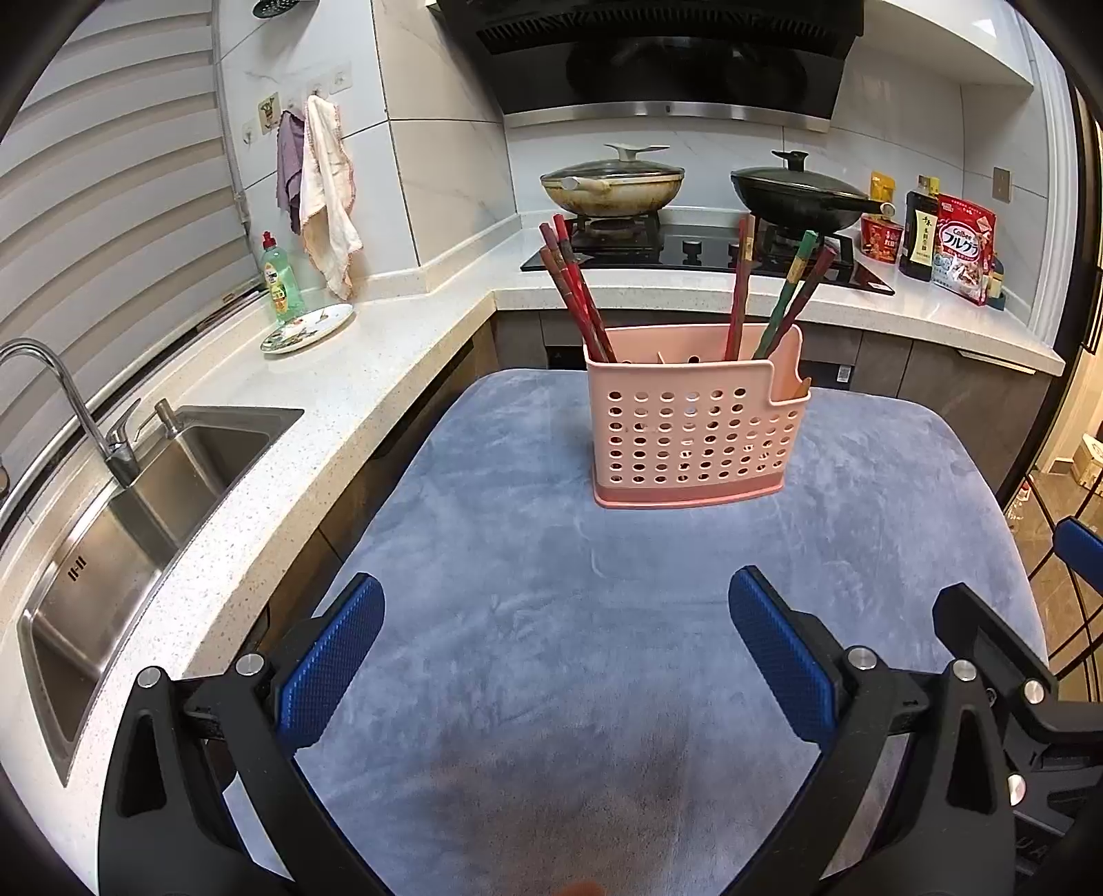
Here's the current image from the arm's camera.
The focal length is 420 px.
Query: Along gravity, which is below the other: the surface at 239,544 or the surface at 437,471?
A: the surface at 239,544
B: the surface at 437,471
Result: B
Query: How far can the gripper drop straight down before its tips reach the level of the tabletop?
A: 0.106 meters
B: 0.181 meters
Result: B
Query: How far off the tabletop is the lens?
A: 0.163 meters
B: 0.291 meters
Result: B
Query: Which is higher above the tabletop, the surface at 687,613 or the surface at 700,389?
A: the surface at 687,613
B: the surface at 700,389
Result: B
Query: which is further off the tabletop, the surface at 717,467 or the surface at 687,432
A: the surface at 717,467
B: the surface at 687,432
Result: B
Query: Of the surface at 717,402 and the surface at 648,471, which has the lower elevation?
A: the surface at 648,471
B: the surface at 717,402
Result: A
